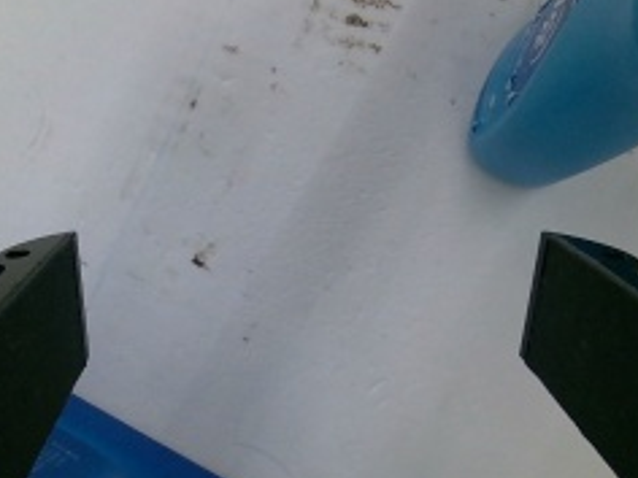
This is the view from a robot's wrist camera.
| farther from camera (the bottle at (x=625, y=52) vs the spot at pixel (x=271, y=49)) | spot at pixel (x=271, y=49) |
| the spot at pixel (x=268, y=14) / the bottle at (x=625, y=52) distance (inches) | 7.0 |
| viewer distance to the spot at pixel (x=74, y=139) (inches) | 11.0 |
